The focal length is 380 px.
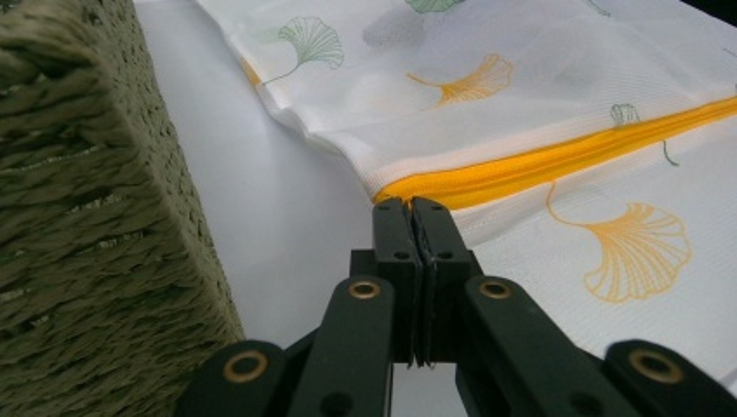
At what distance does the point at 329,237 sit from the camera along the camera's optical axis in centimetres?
17.6

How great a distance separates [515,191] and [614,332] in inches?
2.76

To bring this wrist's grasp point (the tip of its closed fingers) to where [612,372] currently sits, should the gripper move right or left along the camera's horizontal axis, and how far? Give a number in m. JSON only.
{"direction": "right", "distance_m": 0.026}

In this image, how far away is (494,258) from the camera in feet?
0.553

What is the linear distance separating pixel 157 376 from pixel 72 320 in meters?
0.038

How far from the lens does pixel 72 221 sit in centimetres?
6.2

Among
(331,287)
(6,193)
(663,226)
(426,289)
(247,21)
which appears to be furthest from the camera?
(247,21)

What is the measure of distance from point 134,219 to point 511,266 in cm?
14.7

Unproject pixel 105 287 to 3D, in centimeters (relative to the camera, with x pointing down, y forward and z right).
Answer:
(1.6, 7.5, -5.3)

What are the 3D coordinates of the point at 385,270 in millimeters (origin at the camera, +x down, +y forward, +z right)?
(13, 80, 3)

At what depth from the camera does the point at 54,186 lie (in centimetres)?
5.7

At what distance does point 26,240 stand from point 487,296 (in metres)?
0.079

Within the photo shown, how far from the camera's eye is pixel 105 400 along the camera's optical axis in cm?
10.0

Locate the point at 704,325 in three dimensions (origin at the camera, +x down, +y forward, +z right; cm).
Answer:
(4.8, 15.5, 13.9)

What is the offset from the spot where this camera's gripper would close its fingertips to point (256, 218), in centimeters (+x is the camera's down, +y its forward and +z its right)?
(-0.3, 6.7, -6.4)

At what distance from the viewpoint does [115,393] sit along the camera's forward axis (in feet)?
0.330

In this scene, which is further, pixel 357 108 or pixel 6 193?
pixel 357 108

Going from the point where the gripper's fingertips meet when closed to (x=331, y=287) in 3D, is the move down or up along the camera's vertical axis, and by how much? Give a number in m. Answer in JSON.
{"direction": "down", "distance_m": 0.026}

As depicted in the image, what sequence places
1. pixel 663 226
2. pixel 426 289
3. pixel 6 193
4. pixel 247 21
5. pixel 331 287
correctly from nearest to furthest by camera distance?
pixel 6 193 → pixel 426 289 → pixel 331 287 → pixel 663 226 → pixel 247 21

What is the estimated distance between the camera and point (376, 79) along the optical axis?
0.247 metres

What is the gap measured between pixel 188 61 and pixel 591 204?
285 millimetres

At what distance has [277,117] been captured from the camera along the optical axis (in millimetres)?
233

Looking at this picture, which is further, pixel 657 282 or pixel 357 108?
pixel 357 108

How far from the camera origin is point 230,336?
0.359 feet

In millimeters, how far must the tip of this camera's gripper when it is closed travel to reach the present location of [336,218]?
74

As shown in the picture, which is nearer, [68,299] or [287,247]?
[68,299]

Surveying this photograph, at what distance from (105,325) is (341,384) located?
2.48 inches
